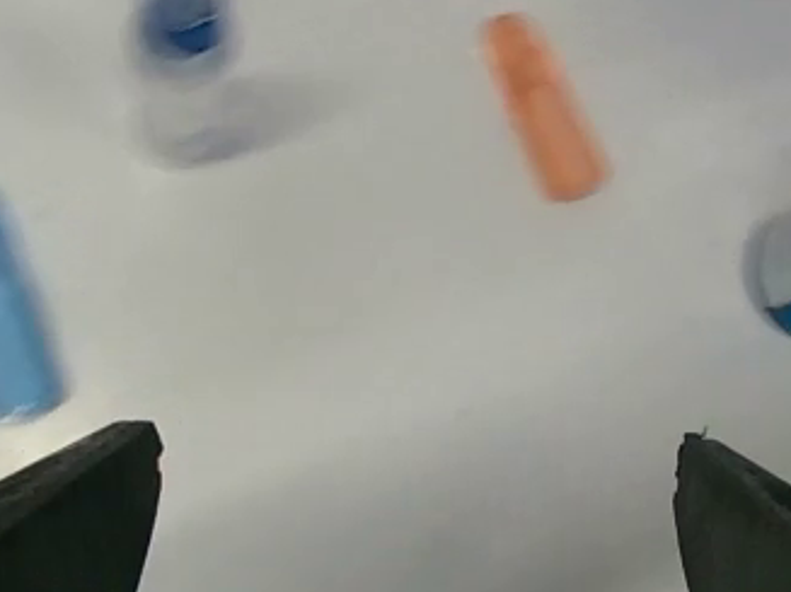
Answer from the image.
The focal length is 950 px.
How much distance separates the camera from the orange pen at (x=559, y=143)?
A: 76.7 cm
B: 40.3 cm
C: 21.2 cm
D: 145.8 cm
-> B: 40.3 cm
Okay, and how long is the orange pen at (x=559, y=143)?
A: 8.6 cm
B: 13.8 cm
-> A: 8.6 cm
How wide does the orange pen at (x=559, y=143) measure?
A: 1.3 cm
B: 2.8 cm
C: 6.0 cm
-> B: 2.8 cm
